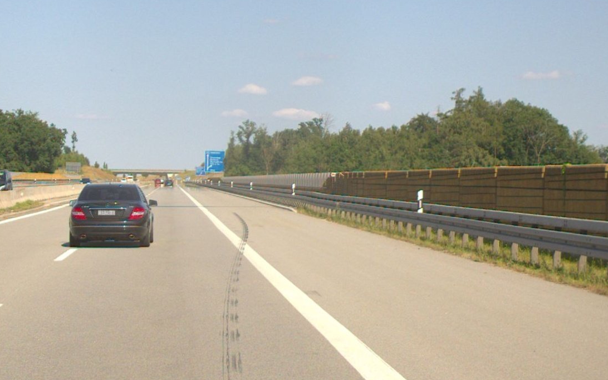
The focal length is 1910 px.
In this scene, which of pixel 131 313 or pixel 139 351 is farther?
pixel 131 313

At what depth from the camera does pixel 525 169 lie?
4540 centimetres

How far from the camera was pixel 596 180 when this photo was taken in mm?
37463

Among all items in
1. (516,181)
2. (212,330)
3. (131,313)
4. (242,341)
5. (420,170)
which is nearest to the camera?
(242,341)

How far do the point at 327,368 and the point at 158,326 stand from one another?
164 inches

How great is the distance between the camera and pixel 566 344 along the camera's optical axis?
17.9 m

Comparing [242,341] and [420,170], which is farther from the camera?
[420,170]

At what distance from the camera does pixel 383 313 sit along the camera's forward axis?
21516 mm

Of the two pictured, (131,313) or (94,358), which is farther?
(131,313)

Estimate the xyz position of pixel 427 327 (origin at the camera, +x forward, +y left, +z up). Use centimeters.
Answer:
(1958, -126, -139)

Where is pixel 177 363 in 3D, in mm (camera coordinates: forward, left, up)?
(15560, 1035, -1405)

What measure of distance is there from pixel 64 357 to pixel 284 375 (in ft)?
7.34

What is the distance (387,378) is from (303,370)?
777 mm

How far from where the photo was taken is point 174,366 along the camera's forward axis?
15.4 metres

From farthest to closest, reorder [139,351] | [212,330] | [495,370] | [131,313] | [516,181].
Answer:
[516,181]
[131,313]
[212,330]
[139,351]
[495,370]

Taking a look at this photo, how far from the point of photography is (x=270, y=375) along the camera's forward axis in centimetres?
1475

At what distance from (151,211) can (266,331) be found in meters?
20.5

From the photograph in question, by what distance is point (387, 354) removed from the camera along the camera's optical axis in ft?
54.3

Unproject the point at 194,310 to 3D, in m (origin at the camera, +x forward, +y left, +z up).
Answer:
(21.92, 1.27, -1.37)

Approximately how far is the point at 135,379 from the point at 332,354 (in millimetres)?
2720

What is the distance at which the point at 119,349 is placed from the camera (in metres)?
16.8

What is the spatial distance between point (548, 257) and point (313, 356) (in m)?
18.4

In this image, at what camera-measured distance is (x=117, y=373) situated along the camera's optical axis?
14.8 metres
